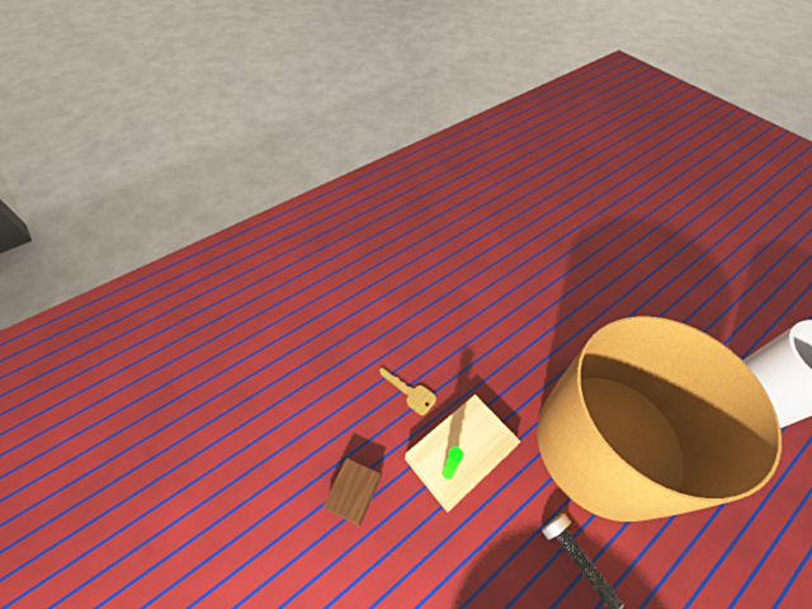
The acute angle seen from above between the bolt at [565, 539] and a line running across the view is 57 deg.
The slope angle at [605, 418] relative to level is 0 deg.
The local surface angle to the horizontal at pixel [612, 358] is 89 deg.
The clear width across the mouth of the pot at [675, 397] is 10.7 cm.
